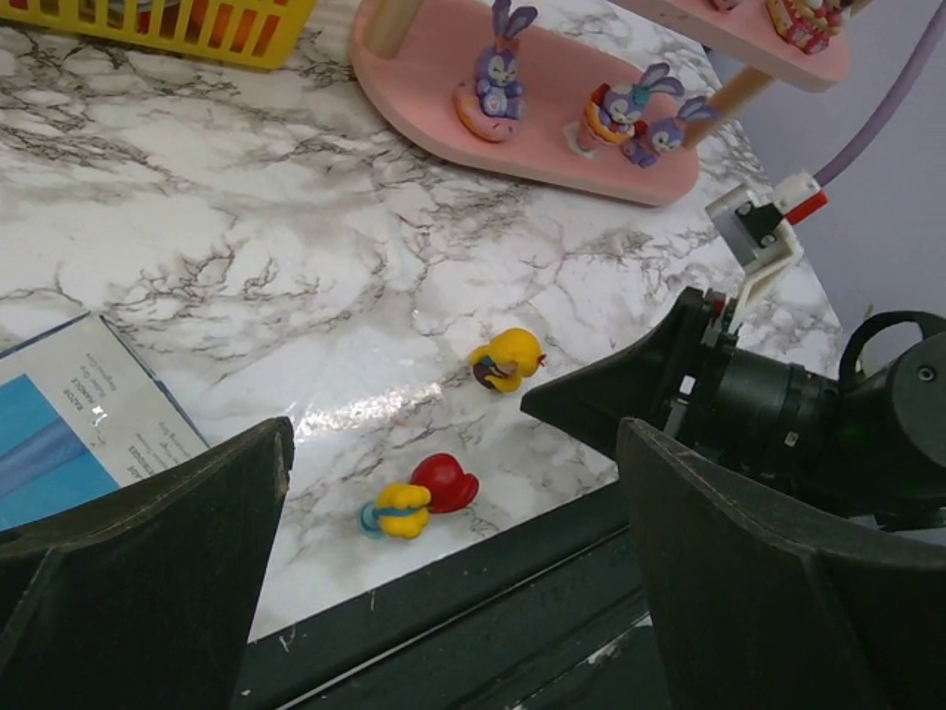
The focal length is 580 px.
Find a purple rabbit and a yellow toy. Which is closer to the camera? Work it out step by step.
Purple rabbit: pixel (623, 107), depth ~ 48.0 cm
Yellow toy: pixel (399, 514), depth ~ 31.5 cm
Depths: 31.5 < 48.0
Closer to the camera: yellow toy
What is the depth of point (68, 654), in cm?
7.0
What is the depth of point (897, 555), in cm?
6.3
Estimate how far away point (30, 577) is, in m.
0.064
